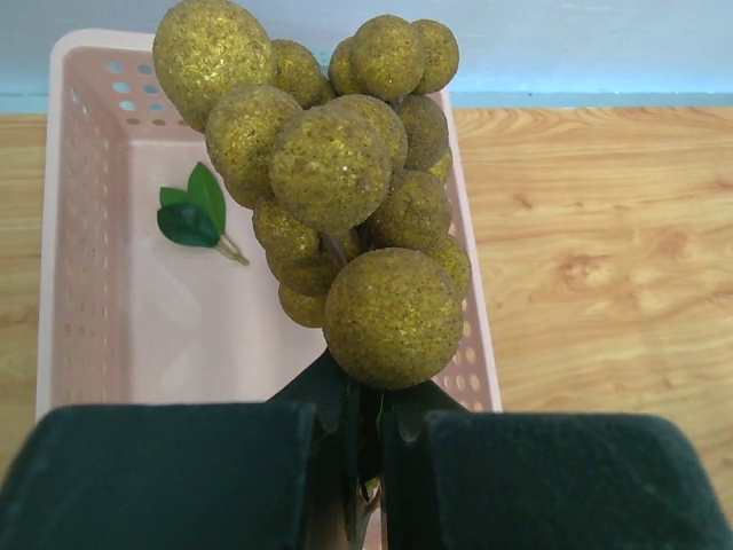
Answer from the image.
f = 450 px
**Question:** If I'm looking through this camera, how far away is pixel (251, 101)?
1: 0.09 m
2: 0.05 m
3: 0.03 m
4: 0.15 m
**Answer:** 1

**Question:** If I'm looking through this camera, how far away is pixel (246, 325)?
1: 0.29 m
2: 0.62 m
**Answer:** 1

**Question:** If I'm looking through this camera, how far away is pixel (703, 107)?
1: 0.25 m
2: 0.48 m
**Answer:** 2

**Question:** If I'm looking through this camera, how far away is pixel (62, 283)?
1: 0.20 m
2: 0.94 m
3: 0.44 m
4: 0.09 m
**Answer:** 1

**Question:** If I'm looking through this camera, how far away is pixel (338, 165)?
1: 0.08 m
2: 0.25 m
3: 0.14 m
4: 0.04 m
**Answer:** 1

